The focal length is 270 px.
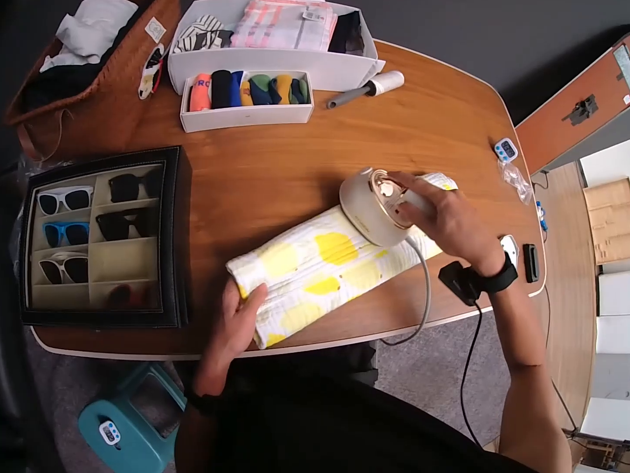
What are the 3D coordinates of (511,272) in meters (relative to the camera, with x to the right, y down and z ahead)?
(0.239, 0.042, 0.263)

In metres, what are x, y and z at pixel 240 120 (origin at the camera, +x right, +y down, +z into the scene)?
(-0.134, -0.201, 0.425)

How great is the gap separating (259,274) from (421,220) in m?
0.224

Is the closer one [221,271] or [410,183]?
[410,183]

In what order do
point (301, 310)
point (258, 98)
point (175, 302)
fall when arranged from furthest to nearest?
point (258, 98)
point (301, 310)
point (175, 302)

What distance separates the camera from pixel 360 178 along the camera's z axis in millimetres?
381

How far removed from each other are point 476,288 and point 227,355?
32.8 cm

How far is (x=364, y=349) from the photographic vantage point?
532mm

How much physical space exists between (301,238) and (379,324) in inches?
7.99

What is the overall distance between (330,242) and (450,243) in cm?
17.9

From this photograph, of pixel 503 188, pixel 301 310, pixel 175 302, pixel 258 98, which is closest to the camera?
pixel 175 302

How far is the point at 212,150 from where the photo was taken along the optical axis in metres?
0.425

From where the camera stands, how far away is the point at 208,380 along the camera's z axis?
28.8 centimetres

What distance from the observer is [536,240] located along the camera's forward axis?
60.3 centimetres

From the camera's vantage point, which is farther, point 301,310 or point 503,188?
point 503,188

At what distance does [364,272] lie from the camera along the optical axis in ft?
1.373

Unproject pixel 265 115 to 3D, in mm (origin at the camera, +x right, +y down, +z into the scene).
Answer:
(-91, -211, 434)

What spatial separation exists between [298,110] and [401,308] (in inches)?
15.78

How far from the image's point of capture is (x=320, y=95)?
51.0 cm

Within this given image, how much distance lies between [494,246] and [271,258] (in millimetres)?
292

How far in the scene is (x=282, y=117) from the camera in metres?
0.450

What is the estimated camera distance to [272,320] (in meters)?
0.357

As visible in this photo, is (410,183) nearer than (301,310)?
Yes
